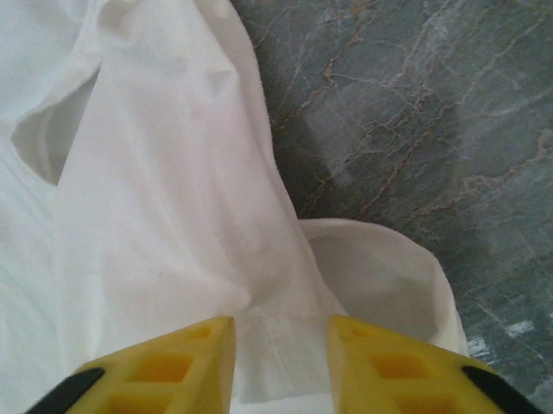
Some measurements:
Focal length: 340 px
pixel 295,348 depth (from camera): 10.2 centimeters
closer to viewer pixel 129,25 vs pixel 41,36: pixel 129,25
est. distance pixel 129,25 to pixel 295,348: 11.7 centimeters
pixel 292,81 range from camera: 12.0 centimeters
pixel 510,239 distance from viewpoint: 10.6 centimeters
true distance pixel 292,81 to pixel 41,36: 11.4 centimeters
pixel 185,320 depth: 11.7 centimeters
